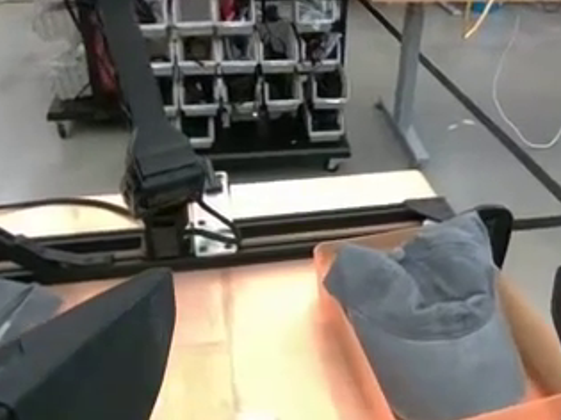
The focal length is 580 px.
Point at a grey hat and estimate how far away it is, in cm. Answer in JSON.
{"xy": [415, 294], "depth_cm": 54.1}
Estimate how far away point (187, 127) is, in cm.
237.7
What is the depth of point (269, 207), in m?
0.803
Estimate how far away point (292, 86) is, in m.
2.363
